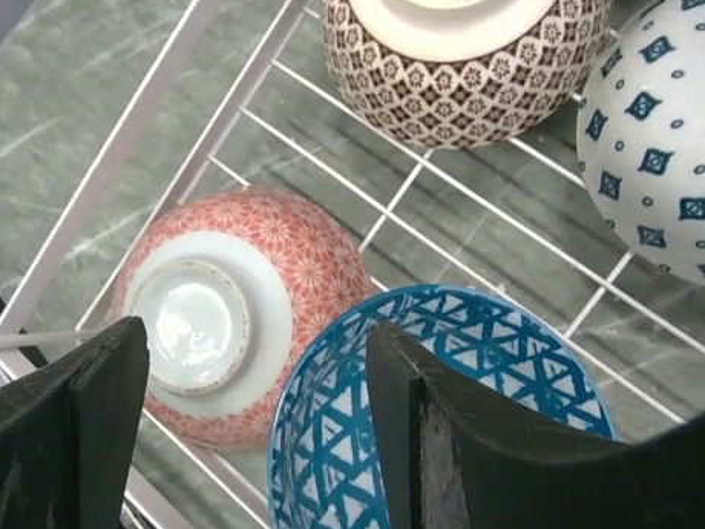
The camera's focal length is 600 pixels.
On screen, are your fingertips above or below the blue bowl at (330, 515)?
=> above
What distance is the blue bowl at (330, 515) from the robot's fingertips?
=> ~8.3 centimeters
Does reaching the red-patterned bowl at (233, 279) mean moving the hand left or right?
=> left
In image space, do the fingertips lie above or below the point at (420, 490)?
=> above
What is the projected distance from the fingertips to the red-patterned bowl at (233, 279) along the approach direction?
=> ~5.0 centimeters
